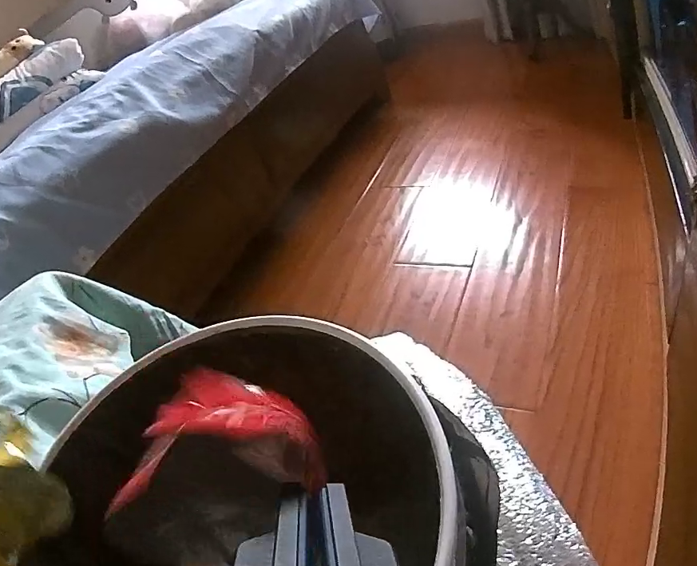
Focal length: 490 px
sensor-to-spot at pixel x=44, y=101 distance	149 cm
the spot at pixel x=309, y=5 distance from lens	128 cm
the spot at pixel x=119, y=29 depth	190 cm
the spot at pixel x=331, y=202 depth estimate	128 cm
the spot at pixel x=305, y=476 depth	12 cm
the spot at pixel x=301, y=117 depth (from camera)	129 cm
